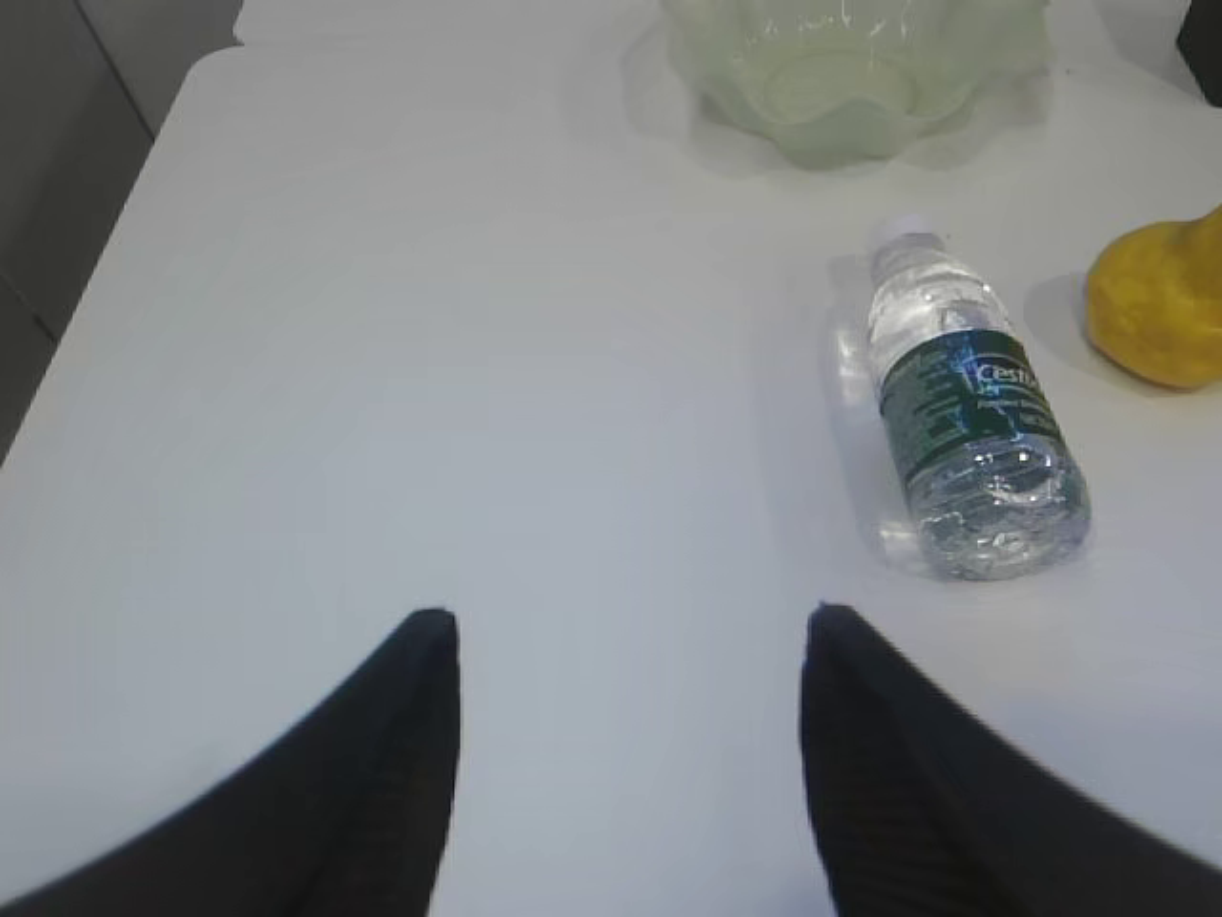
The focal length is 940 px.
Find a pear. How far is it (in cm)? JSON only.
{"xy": [1163, 298], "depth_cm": 39.4}
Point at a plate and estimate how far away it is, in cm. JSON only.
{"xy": [854, 58], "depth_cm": 60.1}
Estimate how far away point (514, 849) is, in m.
0.326
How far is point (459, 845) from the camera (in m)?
0.328
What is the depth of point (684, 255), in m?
0.503
